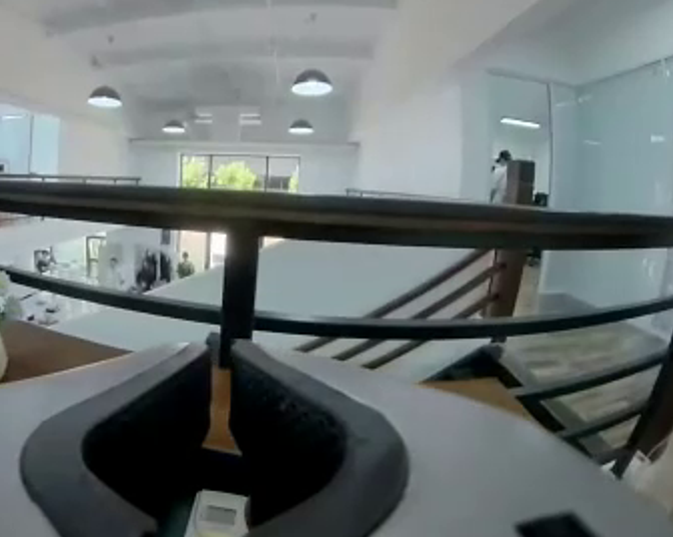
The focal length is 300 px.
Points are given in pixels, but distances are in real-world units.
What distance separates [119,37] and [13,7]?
1825 millimetres

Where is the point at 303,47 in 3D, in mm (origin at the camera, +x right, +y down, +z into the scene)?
(-311, -3673, 4325)

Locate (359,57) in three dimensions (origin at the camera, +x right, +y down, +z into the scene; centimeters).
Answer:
(63.2, -352.2, 460.9)

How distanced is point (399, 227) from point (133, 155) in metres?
6.159

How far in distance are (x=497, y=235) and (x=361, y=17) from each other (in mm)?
4696

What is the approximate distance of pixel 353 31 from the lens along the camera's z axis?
4.090 m

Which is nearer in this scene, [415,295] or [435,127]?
[415,295]

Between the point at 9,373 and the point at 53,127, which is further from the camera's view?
the point at 53,127

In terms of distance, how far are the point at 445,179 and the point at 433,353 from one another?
1947mm

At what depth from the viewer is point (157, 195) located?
44.5 cm

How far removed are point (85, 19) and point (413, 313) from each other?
18.412ft

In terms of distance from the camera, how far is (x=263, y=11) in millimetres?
3255

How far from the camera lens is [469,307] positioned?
2334 mm

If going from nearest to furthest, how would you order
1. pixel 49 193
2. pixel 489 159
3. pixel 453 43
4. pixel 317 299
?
pixel 49 193, pixel 317 299, pixel 453 43, pixel 489 159

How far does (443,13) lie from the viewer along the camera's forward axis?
2406mm

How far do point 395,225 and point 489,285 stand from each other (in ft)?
6.995

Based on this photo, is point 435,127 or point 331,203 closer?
point 331,203

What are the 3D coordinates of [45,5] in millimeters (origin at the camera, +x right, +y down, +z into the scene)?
(-3795, -3640, 1834)

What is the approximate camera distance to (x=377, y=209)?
516mm

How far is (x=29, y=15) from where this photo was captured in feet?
6.090

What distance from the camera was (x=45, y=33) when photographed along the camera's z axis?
2350 millimetres

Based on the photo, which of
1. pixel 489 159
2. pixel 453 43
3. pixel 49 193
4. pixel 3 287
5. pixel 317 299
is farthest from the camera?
pixel 489 159

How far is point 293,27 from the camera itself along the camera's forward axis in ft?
12.474
